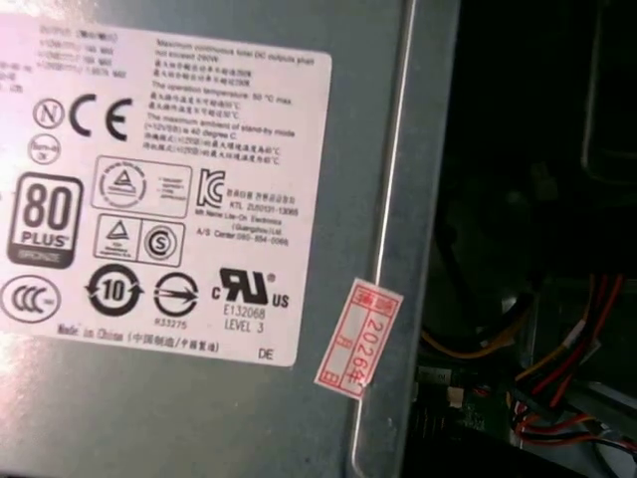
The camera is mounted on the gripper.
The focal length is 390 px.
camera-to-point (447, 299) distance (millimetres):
205
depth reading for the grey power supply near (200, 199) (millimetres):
52
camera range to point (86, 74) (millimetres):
52
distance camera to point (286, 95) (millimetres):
53
